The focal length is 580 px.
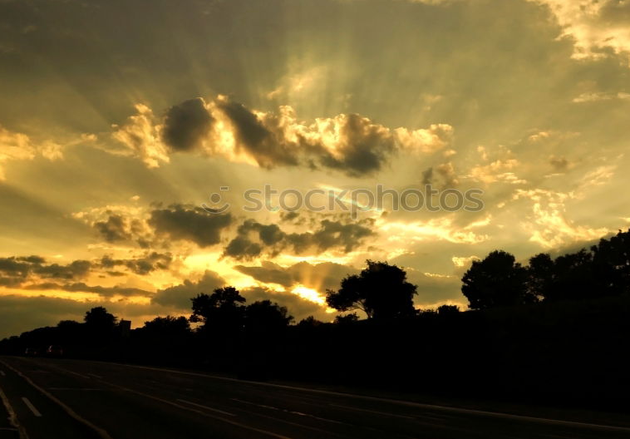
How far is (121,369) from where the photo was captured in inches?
2162

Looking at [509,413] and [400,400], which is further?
[400,400]

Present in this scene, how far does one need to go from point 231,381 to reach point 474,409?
21.4 m

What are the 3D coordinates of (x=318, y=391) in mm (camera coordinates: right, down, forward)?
(244, 9803, 33245)

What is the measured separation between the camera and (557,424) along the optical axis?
1902cm

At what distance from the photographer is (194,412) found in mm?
18538

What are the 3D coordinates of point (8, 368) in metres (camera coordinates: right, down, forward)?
(-25.07, 12.22, 48.94)

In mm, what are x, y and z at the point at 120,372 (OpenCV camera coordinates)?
(-15929, 12496, 48476)

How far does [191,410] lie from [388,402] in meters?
10.6

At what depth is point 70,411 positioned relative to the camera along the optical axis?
18047 millimetres

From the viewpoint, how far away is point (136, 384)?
31685 millimetres

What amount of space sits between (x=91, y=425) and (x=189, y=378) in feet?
91.6

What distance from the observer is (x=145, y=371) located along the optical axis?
176 ft

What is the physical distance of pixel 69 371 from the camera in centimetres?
4658

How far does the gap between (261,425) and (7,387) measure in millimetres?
16928

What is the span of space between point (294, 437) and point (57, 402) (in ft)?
35.6

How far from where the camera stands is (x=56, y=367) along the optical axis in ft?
173

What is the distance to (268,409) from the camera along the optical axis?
20532 mm

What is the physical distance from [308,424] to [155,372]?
1475 inches
